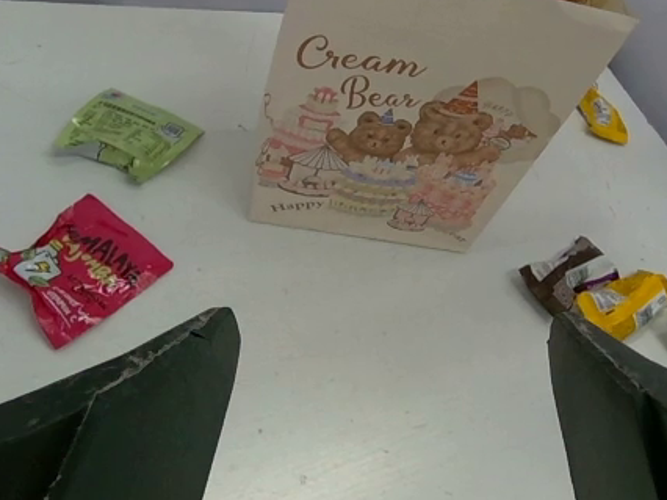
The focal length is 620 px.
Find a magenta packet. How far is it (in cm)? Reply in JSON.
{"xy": [77, 267], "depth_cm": 44.4}
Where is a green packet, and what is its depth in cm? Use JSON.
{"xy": [129, 132], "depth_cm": 50.7}
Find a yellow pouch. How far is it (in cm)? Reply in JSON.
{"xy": [628, 304], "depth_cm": 60.9}
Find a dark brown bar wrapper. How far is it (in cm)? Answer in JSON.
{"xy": [561, 270], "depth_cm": 60.0}
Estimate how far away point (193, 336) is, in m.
0.12
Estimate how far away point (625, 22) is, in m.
0.40
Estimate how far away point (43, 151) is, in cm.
49.2
